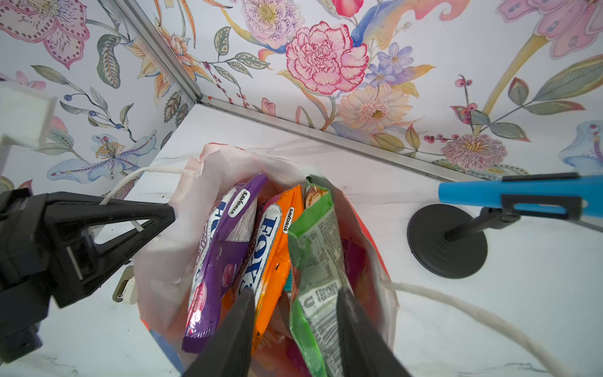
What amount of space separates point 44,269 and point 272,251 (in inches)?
6.03

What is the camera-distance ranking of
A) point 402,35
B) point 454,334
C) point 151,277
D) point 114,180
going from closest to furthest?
point 151,277 → point 402,35 → point 454,334 → point 114,180

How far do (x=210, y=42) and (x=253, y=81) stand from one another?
0.12 meters

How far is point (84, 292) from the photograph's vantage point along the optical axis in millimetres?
155

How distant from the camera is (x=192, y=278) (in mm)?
220

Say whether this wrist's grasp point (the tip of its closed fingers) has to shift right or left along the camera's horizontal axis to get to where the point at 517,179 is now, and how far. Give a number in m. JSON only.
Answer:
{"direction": "right", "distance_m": 0.206}

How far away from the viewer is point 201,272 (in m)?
0.17

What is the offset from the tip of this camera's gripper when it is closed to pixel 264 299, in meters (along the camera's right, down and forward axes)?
(-0.023, 0.043, 0.080)

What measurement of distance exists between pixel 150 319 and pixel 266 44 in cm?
42.4

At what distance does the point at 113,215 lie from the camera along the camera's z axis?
16.3cm

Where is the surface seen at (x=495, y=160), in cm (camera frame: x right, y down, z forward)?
(36.2, -3.0, 37.8)

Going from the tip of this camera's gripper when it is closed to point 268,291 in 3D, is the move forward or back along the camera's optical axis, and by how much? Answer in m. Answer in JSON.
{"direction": "forward", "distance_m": 0.082}

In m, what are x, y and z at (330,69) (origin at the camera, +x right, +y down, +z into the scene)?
(0.067, -0.187, 0.387)

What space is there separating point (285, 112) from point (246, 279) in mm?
434

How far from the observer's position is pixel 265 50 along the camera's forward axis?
0.42 m

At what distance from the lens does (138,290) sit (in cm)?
17.5

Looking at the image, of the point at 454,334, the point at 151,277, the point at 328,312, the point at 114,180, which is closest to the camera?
the point at 328,312

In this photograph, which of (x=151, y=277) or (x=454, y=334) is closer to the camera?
(x=151, y=277)

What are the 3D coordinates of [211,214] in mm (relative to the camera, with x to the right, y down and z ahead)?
(-76, 31, 195)

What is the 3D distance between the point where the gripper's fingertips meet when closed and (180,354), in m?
0.12

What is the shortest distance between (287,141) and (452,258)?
38.4cm

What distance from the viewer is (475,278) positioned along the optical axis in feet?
1.09

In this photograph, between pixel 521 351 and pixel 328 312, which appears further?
pixel 521 351

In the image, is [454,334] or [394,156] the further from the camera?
[394,156]

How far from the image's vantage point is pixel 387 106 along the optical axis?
392 mm

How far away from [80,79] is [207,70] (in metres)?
0.26

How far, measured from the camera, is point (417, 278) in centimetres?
34.8
